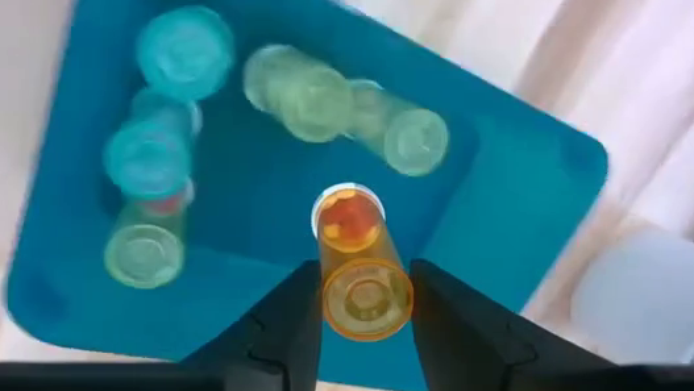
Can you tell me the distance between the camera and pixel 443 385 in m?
0.083

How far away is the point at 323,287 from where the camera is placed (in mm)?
94

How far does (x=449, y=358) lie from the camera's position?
0.262 feet

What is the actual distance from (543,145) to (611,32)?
85mm

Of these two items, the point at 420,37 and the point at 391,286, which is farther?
the point at 420,37

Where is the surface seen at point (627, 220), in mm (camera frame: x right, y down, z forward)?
(183, 17, 288)

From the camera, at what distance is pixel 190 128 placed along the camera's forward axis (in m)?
0.123

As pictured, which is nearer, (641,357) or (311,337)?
(311,337)

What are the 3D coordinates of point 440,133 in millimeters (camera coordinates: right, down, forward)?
(30, -20, 143)

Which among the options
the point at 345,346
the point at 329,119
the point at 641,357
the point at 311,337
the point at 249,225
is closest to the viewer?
the point at 311,337

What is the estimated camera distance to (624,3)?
22.0cm

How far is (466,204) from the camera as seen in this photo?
0.232 meters

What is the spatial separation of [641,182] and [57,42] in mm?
321

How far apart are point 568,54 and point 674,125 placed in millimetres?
101

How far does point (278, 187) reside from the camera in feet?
0.656

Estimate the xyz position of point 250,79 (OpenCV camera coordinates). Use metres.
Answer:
(-0.037, -0.044, 0.162)

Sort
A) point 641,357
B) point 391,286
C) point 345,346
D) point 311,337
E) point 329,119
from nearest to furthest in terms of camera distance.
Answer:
point 311,337 < point 391,286 < point 329,119 < point 345,346 < point 641,357

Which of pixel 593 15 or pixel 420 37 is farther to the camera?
pixel 593 15

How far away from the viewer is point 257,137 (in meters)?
0.188

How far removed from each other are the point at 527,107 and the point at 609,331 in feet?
0.674

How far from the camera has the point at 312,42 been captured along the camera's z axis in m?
0.177

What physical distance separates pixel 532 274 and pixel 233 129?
0.142 metres

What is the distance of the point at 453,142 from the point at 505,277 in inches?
2.75
